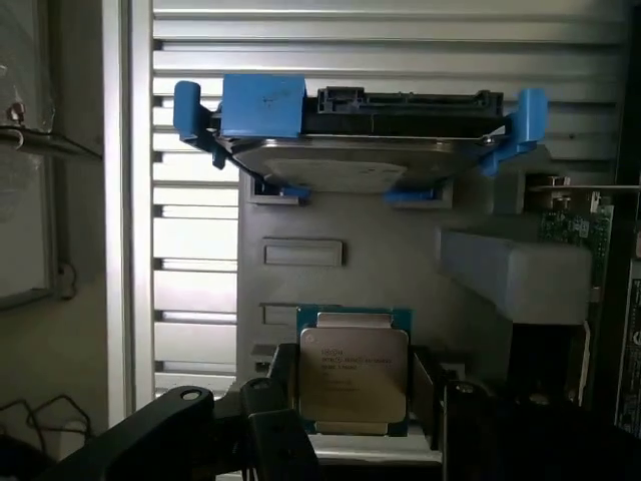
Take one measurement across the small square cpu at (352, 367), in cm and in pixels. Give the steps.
Physical size ≈ 4.3 cm
Endpoints: (351, 433), (354, 308)
Size in the image = √((354 − 351)² + (433 − 308)²) = 125 px
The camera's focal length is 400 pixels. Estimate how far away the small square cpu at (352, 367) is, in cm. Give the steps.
Depth = focal length × physical size ÷ size in the image = 400 × 4.3 ÷ 125 = 13.8 cm
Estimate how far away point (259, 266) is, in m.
0.281
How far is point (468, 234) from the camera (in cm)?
21.0
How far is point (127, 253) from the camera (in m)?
0.299
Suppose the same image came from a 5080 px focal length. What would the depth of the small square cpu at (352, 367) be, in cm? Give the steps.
Depth = focal length × physical size ÷ size in the image = 5080 × 4.3 ÷ 125 = 174.8 cm
